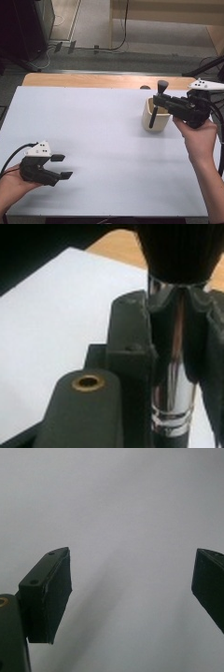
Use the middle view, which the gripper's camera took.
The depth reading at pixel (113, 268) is 58 cm.
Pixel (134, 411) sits 8 cm from the camera.
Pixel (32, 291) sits 61 cm from the camera.
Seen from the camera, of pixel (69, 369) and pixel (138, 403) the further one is pixel (69, 369).
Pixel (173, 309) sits 9 cm from the camera.
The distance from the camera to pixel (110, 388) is 7 cm.
